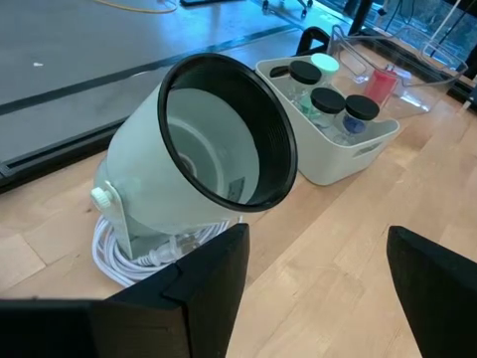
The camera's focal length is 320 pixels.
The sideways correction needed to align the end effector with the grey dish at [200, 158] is 9.1 centimetres left.
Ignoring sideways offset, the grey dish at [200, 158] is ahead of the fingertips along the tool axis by 18.8 centimetres.
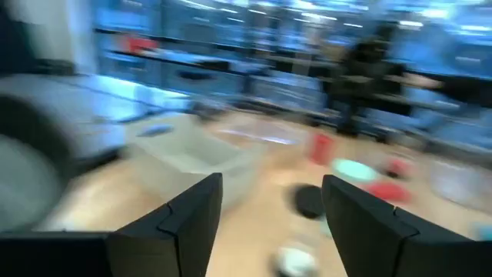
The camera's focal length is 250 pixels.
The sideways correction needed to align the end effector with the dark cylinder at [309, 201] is 8.6 centimetres right.
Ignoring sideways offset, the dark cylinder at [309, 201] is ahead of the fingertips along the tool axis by 24.1 centimetres.
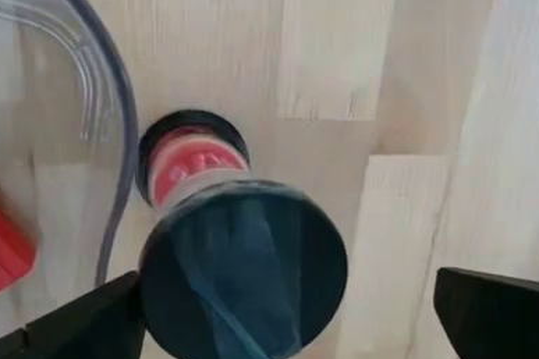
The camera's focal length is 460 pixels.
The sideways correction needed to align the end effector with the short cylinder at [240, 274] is 1.4 centimetres left.
